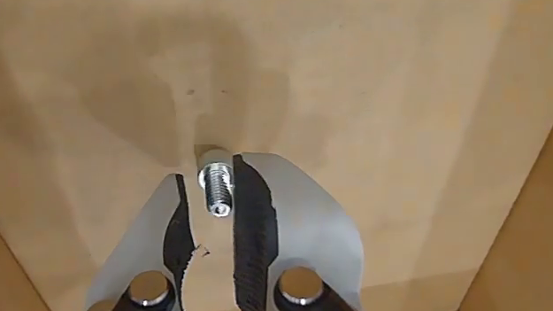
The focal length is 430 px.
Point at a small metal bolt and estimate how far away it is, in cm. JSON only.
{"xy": [214, 167], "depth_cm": 13.3}
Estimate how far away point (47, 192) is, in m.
0.136
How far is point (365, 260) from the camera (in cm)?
18.8
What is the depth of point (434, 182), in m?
0.162
